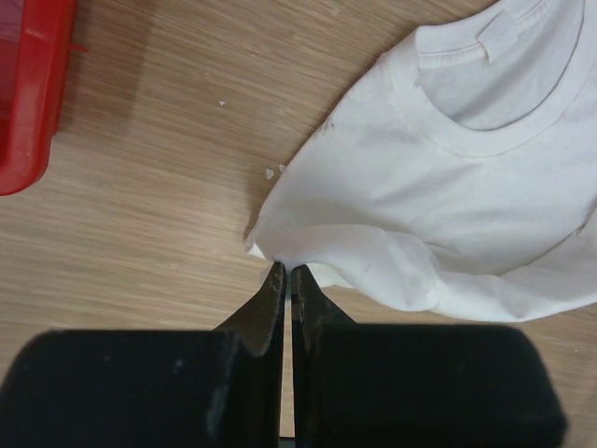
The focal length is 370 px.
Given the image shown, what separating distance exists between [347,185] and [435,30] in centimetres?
12.5

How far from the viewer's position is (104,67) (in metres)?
0.226

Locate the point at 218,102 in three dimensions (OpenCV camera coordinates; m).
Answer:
(-0.055, -0.084, 0.248)

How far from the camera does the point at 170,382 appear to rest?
3.1 centimetres

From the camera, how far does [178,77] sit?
0.237m

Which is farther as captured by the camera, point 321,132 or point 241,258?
point 241,258

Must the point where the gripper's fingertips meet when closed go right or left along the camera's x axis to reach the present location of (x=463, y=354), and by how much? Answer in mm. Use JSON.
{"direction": "right", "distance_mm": 18}

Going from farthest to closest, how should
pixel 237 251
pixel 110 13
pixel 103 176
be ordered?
pixel 237 251 → pixel 103 176 → pixel 110 13

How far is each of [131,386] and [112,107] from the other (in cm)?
24.7

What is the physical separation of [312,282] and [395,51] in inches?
8.08

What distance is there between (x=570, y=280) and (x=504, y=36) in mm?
231

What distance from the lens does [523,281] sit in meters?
0.343

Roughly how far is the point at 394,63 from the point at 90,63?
19.8 centimetres

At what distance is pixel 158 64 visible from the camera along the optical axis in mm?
232

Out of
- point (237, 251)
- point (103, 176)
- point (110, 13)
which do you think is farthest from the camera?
point (237, 251)

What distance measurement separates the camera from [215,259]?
0.946 ft

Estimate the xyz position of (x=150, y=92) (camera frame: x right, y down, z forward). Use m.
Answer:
(-0.097, -0.086, 0.236)

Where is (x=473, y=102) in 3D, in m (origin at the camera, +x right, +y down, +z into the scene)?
(0.134, -0.095, 0.280)

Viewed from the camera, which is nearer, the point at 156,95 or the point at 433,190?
the point at 156,95

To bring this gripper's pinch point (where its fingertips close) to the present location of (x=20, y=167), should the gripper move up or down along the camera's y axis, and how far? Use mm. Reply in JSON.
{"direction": "up", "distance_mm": 45}

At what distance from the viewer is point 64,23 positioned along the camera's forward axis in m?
0.155

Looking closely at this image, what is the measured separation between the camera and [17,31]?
0.203 m

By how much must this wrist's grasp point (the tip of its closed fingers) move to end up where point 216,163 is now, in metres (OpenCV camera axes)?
(-0.056, -0.063, 0.113)

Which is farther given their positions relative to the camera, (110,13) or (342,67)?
(342,67)

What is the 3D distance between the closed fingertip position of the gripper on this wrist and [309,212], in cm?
14.2

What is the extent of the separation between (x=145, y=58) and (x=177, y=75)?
21mm

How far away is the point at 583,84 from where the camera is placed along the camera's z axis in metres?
0.290
